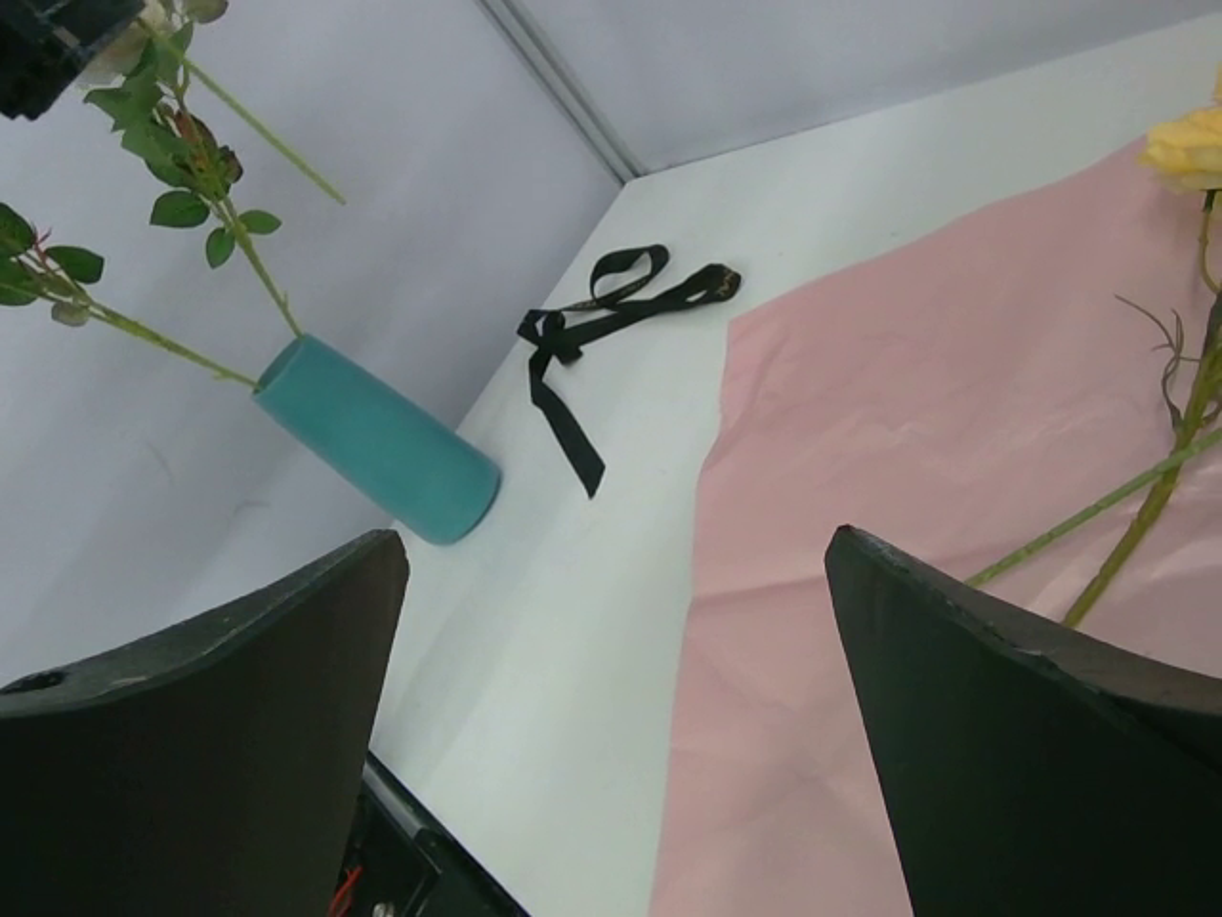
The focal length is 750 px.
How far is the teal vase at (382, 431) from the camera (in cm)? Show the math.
Real size ≈ 8.5 cm
Edge pixels: (347, 480), (406, 400)
Size in the image = sqrt((406 - 347)^2 + (480 - 400)^2) = 99 px
Distance from the camera = focal length * real size / size in the image = 750 * 8.5 / 99 = 64.4 cm
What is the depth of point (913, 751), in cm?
10.8
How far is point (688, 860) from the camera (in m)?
0.374
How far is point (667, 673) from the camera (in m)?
0.454
